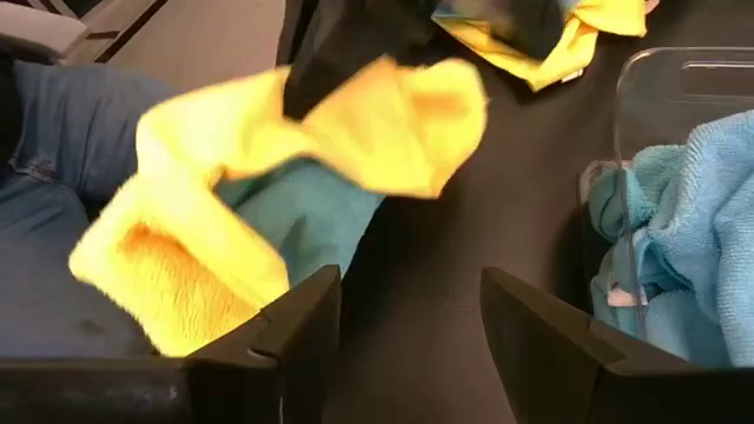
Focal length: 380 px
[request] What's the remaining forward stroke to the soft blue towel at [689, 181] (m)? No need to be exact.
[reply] 0.10 metres.
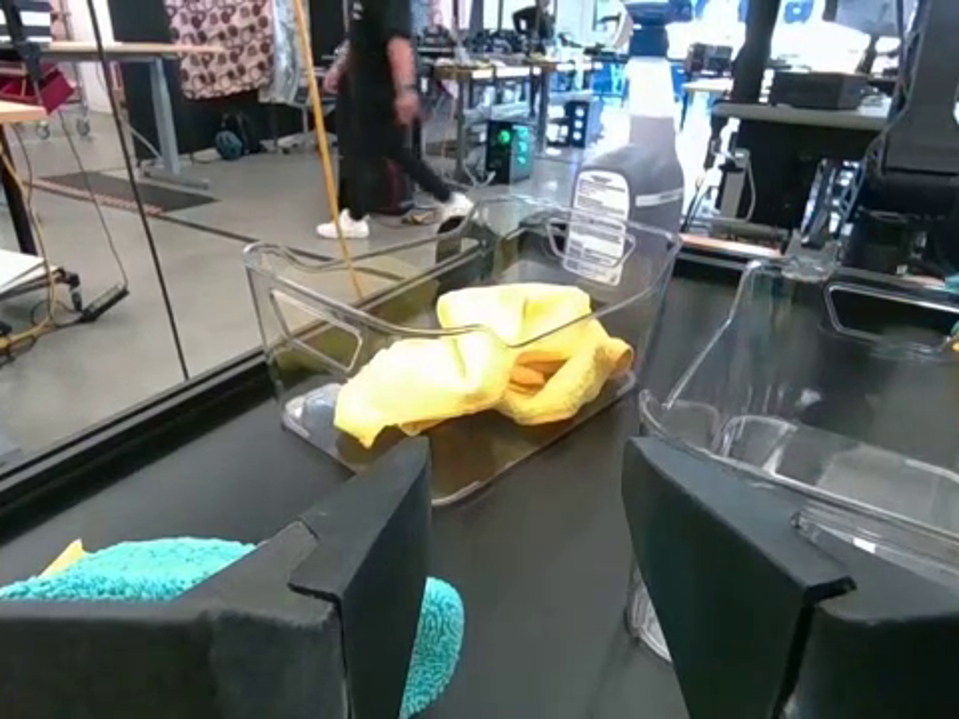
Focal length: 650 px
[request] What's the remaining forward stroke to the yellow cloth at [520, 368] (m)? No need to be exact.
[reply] 0.28 metres.
